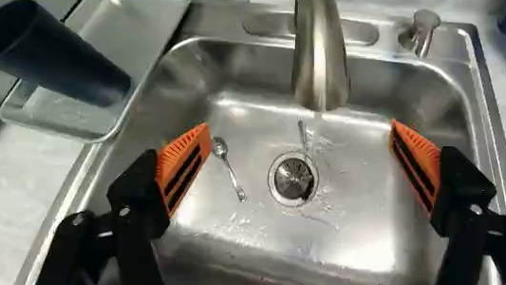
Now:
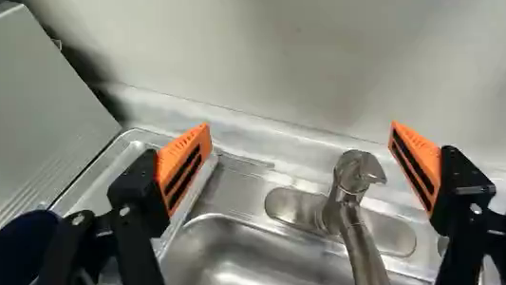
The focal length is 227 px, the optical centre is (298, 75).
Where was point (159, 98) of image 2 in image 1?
out of view
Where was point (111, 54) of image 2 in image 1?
out of view
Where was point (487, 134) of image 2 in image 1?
out of view
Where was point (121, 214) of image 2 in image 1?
on the gripper
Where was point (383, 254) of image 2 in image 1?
[349, 45]
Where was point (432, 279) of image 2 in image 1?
[390, 58]
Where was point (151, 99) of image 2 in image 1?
out of view
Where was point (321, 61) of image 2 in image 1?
out of view
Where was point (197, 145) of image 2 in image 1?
on the gripper
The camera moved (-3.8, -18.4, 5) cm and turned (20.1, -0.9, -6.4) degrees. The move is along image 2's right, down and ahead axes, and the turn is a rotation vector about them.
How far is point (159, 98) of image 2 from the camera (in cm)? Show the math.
In image 1: out of view, so can't triangulate
Estimated depth ~ 48.0 cm
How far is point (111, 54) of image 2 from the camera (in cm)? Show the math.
In image 1: out of view, so can't triangulate
Estimated depth ~ 44.0 cm
